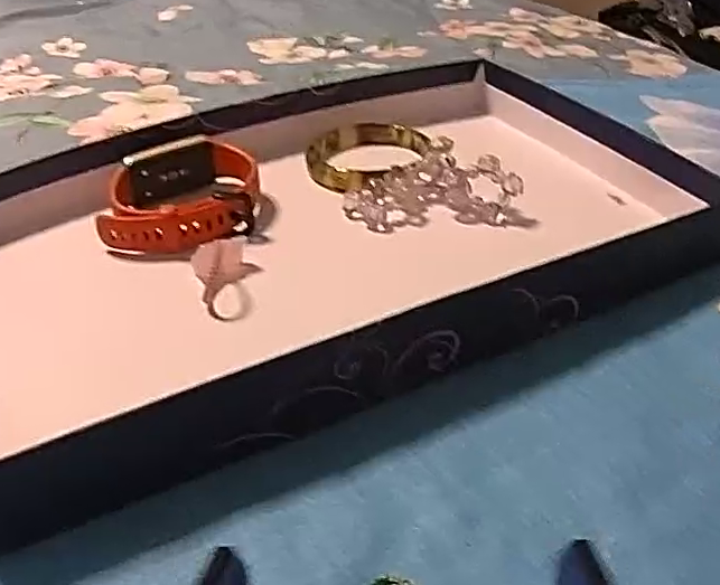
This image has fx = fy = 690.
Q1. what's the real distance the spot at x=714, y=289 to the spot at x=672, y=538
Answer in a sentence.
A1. distance from the spot at x=714, y=289 to the spot at x=672, y=538 is roughly 124mm

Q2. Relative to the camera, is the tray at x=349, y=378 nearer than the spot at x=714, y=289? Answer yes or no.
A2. yes

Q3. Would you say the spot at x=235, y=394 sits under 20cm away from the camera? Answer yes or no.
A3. yes

